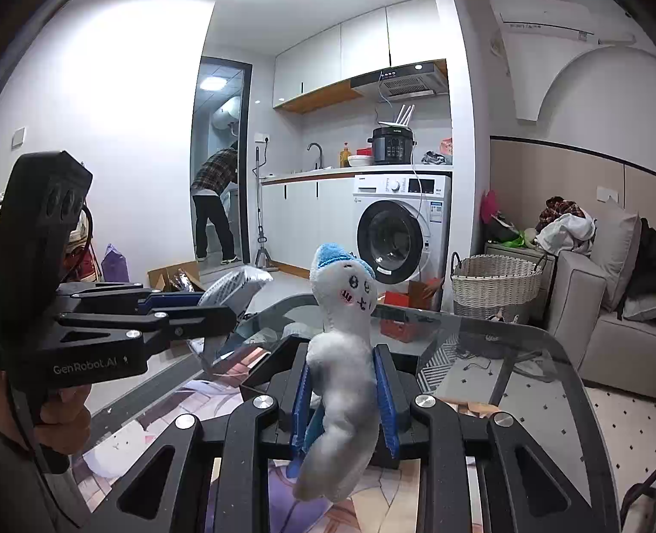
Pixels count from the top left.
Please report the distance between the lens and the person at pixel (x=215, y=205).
The person at pixel (x=215, y=205) sits about 2.51 metres away.
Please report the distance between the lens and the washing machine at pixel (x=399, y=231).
The washing machine at pixel (x=399, y=231) sits about 1.50 metres away.
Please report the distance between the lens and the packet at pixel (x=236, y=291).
The packet at pixel (x=236, y=291) sits about 0.15 metres away.
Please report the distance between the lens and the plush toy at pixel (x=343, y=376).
The plush toy at pixel (x=343, y=376) sits about 0.09 metres away.
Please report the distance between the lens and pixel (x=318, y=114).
Pixel (x=318, y=114) sits about 2.44 metres away.
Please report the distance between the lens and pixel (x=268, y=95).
Pixel (x=268, y=95) sits about 2.27 metres away.
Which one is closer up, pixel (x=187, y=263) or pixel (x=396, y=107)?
That's pixel (x=187, y=263).
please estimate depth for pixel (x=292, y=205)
Looks like 2.19 metres.
